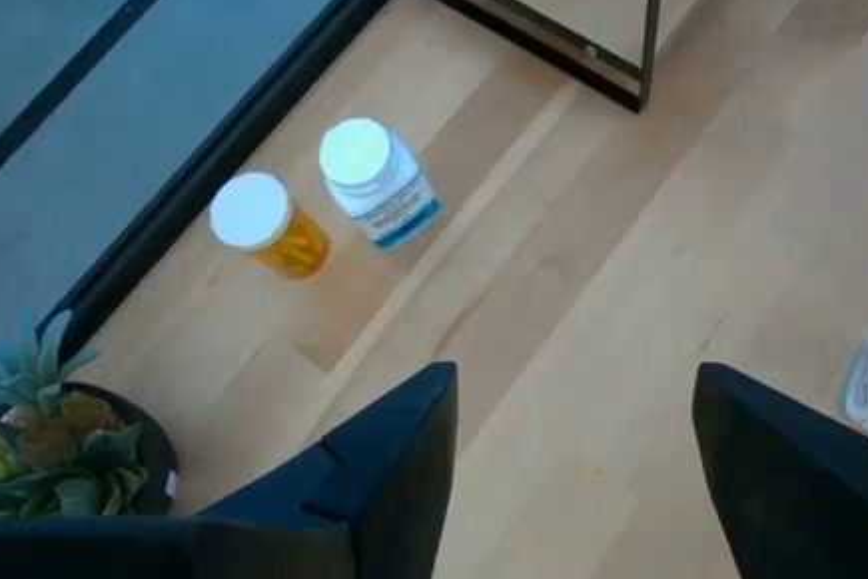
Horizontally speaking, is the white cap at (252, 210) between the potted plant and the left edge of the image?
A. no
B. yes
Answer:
A. no
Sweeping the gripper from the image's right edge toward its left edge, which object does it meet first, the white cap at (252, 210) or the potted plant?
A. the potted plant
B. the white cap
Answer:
B. the white cap
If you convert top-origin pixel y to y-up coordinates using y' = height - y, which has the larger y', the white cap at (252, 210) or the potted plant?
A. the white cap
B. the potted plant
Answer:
A. the white cap
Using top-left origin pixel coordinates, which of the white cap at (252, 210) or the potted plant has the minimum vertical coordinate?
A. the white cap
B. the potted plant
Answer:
A. the white cap
